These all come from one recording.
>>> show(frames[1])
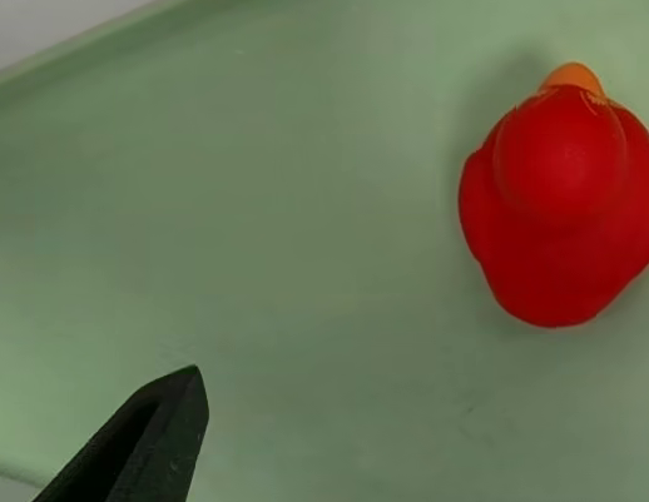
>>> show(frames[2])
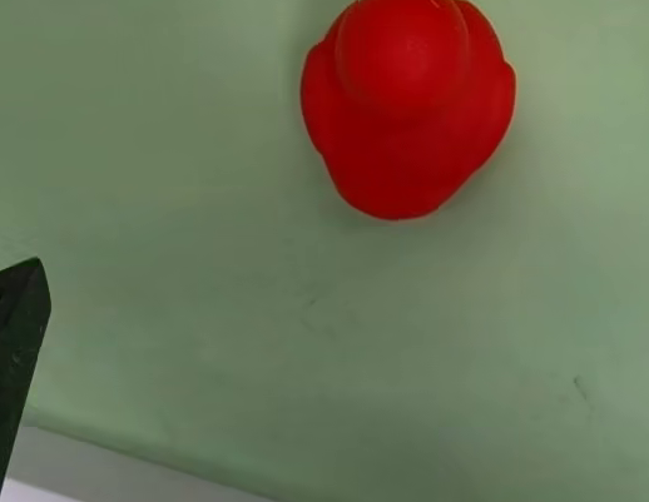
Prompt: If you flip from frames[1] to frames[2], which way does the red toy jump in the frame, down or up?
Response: Up

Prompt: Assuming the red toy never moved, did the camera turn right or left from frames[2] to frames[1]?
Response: Left

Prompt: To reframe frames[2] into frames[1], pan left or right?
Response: Left

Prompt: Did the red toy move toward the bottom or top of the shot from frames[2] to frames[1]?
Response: Bottom

